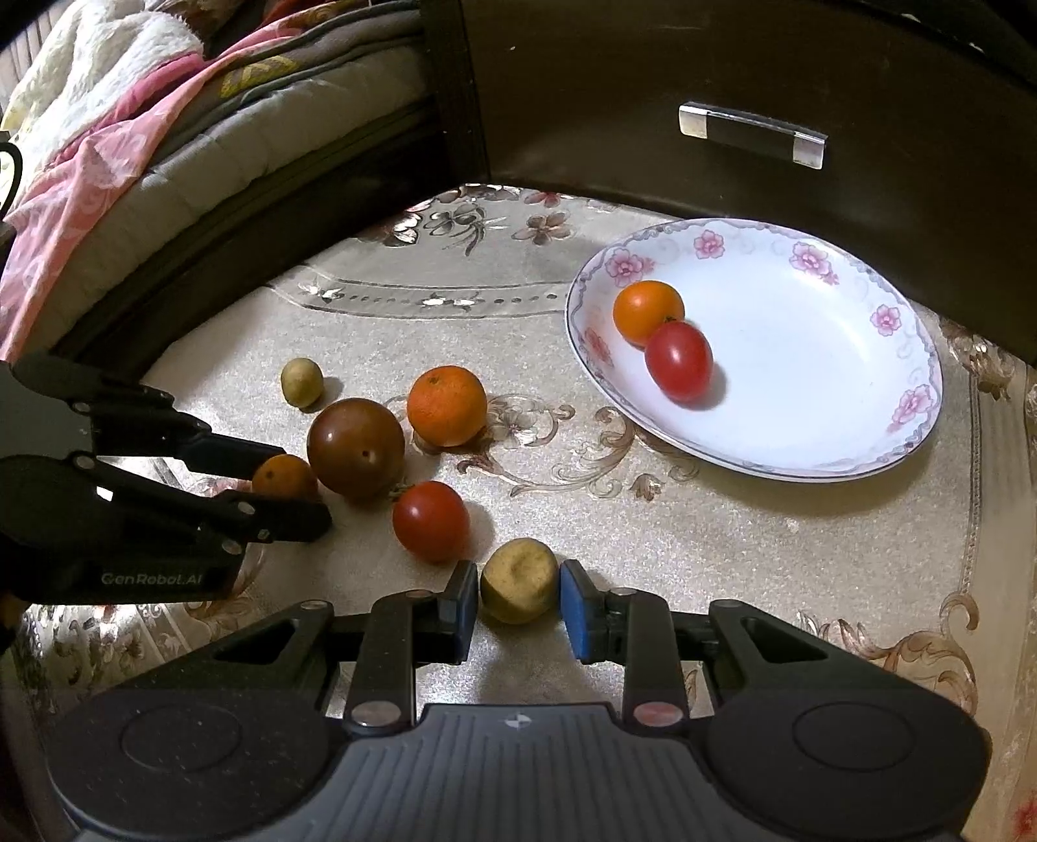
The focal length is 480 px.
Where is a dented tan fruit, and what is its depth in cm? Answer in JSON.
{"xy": [519, 580], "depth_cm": 13.3}
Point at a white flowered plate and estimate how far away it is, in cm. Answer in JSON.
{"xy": [843, 447], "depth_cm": 16.4}
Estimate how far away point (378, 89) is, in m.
0.305
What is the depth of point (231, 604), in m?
0.178
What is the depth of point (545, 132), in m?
0.304
